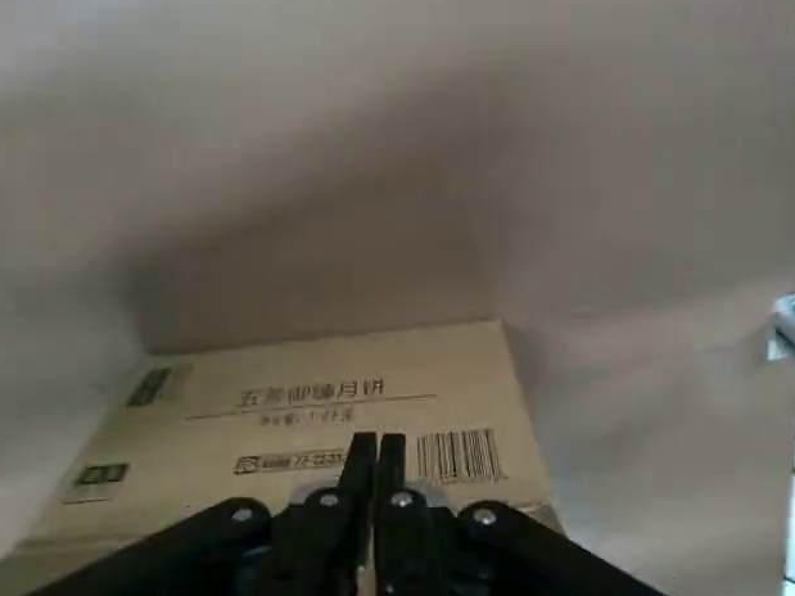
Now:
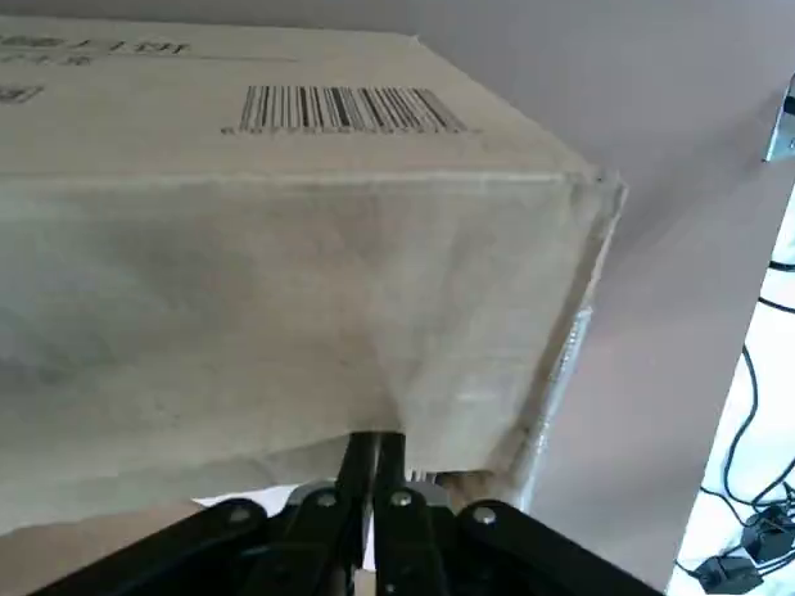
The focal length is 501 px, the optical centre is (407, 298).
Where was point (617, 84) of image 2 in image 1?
[641, 329]
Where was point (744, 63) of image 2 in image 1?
[735, 308]
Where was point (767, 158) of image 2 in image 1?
[769, 358]
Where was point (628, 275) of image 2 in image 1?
[672, 429]
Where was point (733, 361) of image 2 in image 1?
[786, 482]
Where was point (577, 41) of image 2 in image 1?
[609, 313]
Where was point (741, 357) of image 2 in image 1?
[794, 479]
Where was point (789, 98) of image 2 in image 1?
[776, 325]
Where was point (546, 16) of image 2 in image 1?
[586, 304]
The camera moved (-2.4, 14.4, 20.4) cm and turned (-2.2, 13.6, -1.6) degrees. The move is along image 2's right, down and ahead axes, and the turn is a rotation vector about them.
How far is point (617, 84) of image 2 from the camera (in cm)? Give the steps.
Match in image 1: (641, 329)
Lens distortion: small
With the camera's turn undone = (641, 329) rotated by (2.2, -13.6, 1.6) degrees = (507, 312)
Shift in y = 312 − 84 = 228 px
Pixels from centre = 312 − 298 = 14 px
Depth = (focal length × move down − pixels from centre × move ahead) ÷ shift = (501 × 14.4 − 14 × 20.4) ÷ 228 = (7214.4 − 285.6) ÷ 228 = 6928.8 ÷ 228 = 30.4 cm
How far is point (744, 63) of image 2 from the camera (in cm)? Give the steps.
Match in image 1: (735, 308)
Lens distortion: small
With the camera's turn undone = (735, 308) rotated by (2.2, -13.6, 1.6) degrees = (585, 295)
Shift in y = 295 − 63 = 232 px
Pixels from centre = 295 − 298 = -3 px
Depth = (focal length × move down − pixels from centre × move ahead) ÷ shift = (501 × 14.4 − (-3) × 20.4) ÷ 232 = (7214.4 − (-61.2)) ÷ 232 = 7275.6 ÷ 232 = 31.4 cm
